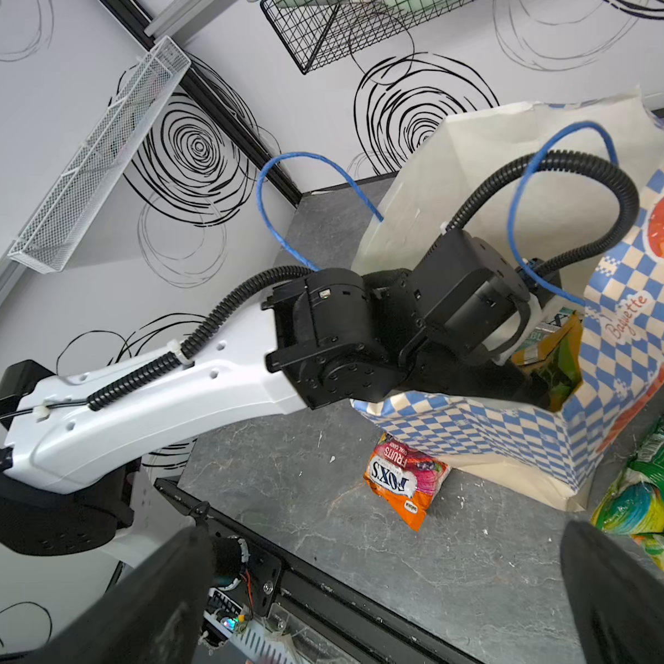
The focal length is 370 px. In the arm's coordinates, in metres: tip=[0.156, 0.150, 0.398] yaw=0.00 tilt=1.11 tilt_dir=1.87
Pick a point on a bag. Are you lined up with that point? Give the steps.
Bag: pixel (520, 446)
Spot straight below the gripper: (574, 567)
Error right in the image ≈ 0.002 m
Error up in the image ≈ 0.071 m
Image right, in the arm's axes = (cos(yaw), sin(yaw)) = (cos(0.00), sin(0.00)) = (1.000, 0.000)
Image up, in the arm's axes = (-sin(yaw), cos(yaw)) = (0.000, 1.000)
Move = error right × image right + error up × image up = 0.002 × (1.000, 0.000) + 0.071 × (0.000, 1.000) = (0.002, 0.071) m
Target = tip + move = (0.156, 0.150) + (0.002, 0.071) = (0.158, 0.221) m
Distance to move = √(0.002² + 0.071²) = 0.071 m
Lined up (within 0.02 m)? 0.071 ≥ 0.02, so no
